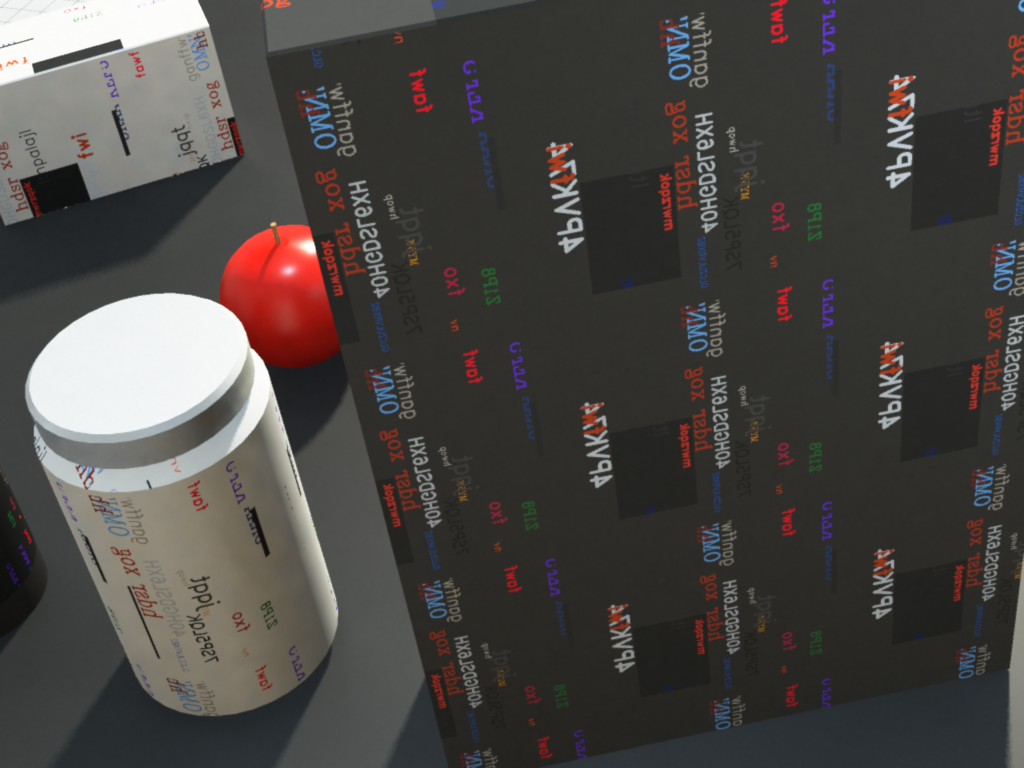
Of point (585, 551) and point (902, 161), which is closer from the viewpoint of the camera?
point (902, 161)

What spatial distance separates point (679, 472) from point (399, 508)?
0.266 ft

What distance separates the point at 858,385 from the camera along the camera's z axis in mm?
456

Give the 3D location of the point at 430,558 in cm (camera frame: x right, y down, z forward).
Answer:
(-2.4, 5.1, 47.3)

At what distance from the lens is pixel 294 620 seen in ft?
1.852

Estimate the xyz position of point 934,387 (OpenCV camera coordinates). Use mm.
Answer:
(120, 1, 461)

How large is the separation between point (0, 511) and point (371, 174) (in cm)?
28.6

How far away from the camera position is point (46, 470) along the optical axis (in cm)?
51.5

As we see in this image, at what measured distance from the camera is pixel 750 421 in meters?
0.458

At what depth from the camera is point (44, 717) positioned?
591 millimetres

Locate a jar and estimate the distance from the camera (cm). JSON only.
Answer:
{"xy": [184, 501], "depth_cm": 50.6}

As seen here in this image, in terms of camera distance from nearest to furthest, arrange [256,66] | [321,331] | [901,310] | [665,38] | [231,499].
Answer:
[665,38] < [901,310] < [231,499] < [321,331] < [256,66]

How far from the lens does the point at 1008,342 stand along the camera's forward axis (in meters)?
0.454

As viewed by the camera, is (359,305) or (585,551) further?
(585,551)

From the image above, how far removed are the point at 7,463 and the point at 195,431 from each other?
236 millimetres

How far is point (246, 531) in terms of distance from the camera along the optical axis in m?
0.527

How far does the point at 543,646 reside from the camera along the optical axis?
50.7 centimetres

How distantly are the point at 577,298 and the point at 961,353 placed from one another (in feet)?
0.377
